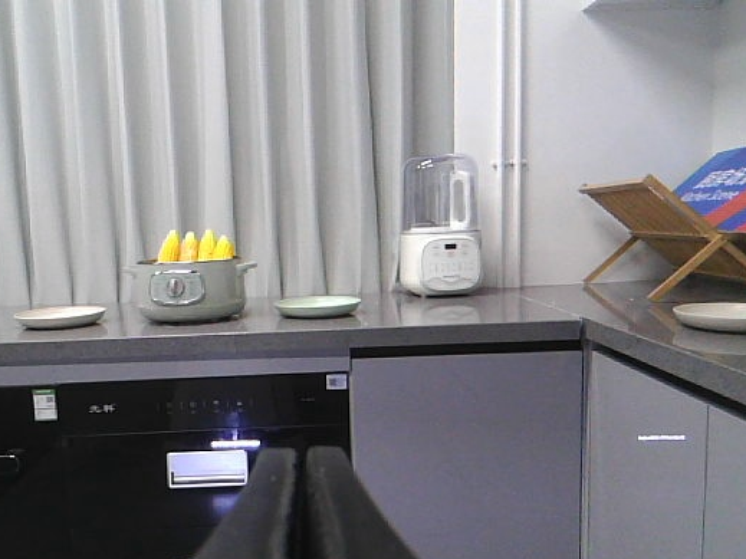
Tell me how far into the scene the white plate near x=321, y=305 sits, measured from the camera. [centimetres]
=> around 157.1 centimetres
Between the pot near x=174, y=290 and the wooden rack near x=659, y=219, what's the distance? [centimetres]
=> around 112.3 centimetres
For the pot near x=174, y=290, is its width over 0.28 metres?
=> no
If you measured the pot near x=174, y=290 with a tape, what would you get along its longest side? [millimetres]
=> around 245 millimetres
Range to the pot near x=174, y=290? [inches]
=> around 59.0 inches
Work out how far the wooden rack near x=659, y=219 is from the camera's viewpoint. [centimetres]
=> around 168.2 centimetres
